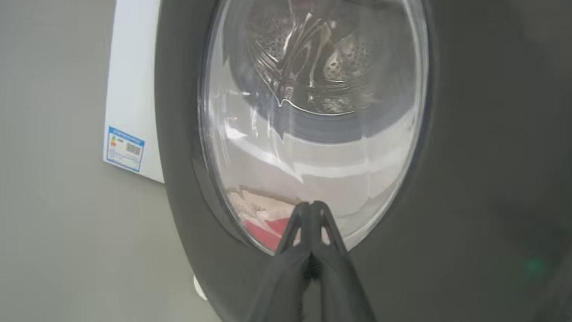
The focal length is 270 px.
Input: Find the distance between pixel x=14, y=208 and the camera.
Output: about 21.7 inches
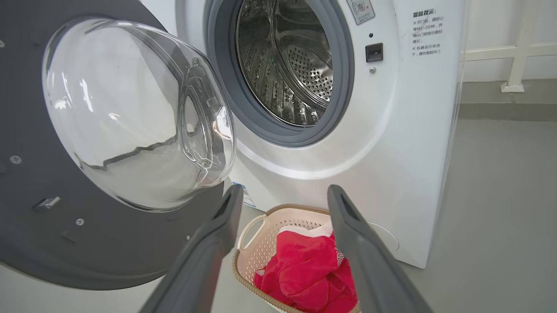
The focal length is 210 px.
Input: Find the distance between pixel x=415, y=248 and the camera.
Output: about 16.2 inches
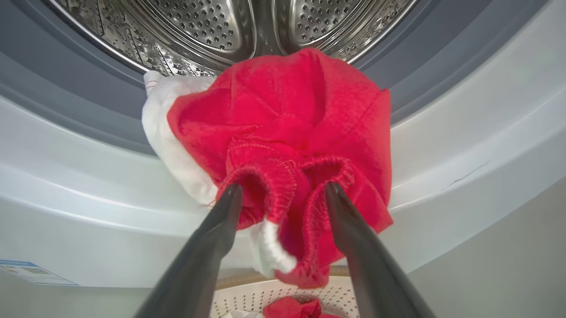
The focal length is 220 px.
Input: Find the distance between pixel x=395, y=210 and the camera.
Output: about 6.7 inches
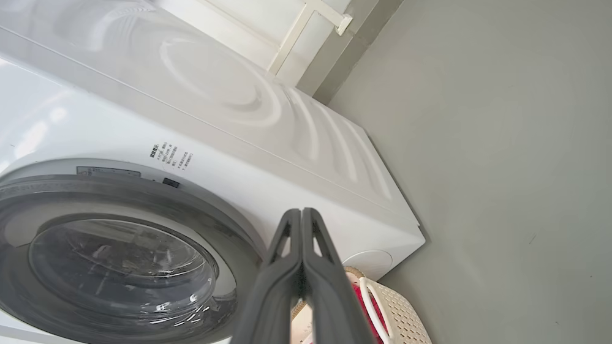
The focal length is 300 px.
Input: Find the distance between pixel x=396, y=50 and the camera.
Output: about 35.9 inches
